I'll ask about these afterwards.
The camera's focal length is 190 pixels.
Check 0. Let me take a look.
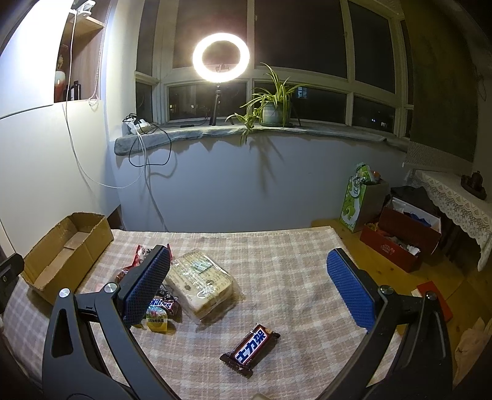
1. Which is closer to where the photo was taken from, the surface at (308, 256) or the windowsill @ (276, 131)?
surface at (308, 256)
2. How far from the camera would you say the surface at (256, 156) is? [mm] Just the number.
771
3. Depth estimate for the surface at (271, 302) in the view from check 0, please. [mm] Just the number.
258
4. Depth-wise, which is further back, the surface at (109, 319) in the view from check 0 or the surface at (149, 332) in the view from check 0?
surface at (149, 332) in the view from check 0
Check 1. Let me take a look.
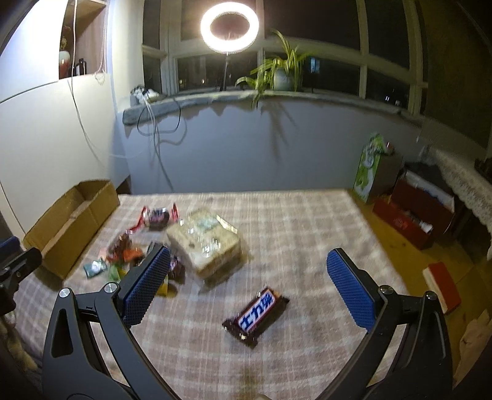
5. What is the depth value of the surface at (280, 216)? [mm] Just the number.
351
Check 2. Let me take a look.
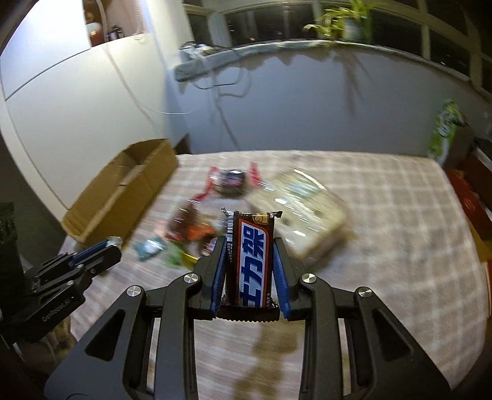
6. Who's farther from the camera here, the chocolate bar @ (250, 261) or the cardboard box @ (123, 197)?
cardboard box
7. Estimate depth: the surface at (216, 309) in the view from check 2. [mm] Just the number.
67
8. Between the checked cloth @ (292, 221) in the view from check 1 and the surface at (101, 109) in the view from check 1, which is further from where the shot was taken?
surface at (101, 109) in the view from check 1
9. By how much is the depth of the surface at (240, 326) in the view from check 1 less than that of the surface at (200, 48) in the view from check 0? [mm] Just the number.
514
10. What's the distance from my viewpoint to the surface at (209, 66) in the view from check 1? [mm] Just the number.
1224
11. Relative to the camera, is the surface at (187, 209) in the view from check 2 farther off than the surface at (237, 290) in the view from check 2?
yep
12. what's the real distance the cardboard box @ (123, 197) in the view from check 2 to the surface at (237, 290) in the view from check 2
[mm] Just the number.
249
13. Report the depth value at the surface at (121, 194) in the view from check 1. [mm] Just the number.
819
